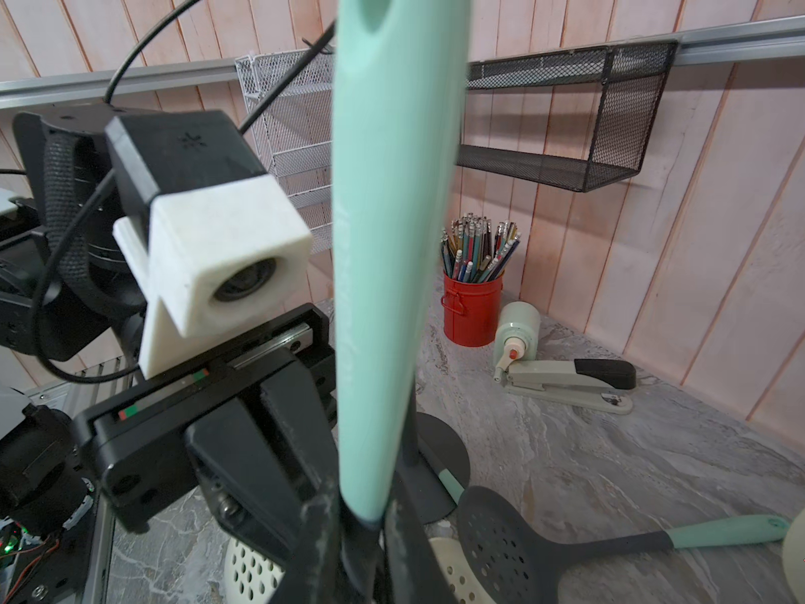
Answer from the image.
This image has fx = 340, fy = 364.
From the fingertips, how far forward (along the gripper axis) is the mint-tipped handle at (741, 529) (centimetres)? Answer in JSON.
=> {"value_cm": 13.4}
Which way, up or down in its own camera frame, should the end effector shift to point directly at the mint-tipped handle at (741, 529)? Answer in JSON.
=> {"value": "down"}
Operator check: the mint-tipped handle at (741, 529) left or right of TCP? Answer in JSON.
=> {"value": "right"}
